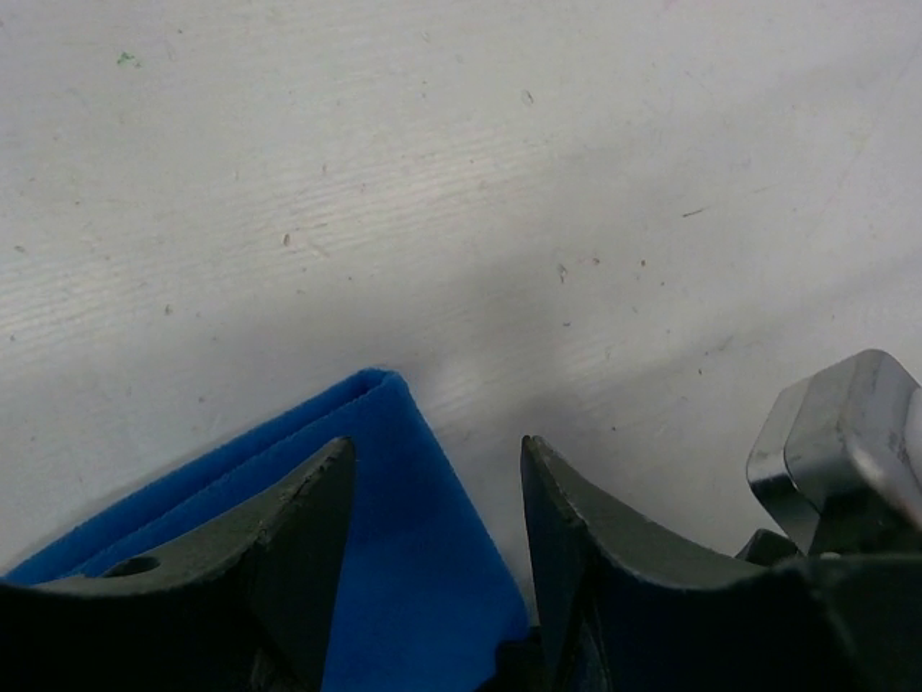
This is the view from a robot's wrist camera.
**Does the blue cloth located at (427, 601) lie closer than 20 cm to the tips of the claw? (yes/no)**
Yes

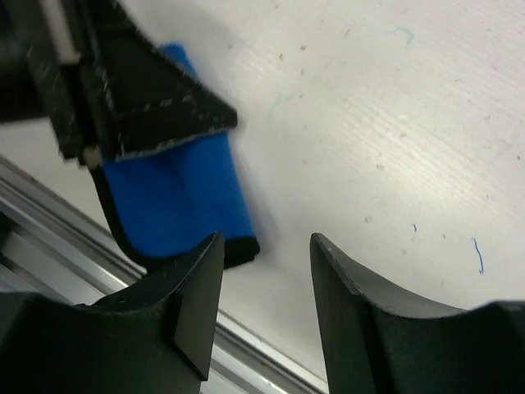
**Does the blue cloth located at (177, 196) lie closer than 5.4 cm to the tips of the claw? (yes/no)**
No

